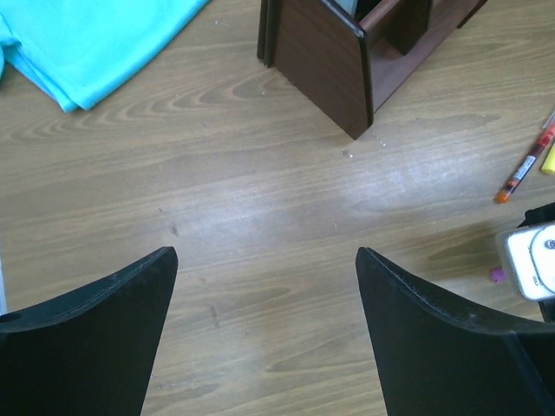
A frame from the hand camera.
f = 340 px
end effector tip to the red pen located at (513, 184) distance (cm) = 33
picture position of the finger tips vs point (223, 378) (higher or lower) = higher
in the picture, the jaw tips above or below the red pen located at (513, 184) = below
